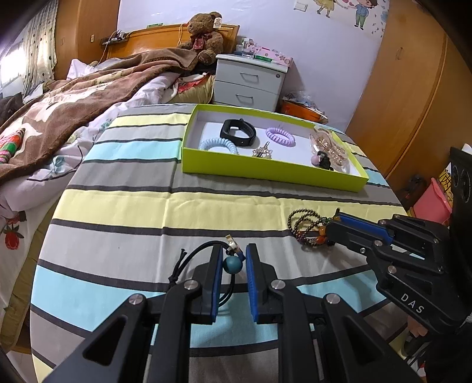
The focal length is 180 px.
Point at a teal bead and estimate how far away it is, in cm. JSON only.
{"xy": [232, 265], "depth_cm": 11.3}
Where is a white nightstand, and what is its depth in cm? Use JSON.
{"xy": [244, 81], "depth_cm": 85.2}
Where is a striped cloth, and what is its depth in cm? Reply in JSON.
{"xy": [128, 210], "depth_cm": 16.2}
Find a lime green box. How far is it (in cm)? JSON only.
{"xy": [207, 118], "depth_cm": 29.6}
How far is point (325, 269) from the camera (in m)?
0.157
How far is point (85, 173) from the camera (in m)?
0.181
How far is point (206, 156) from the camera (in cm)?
18.9
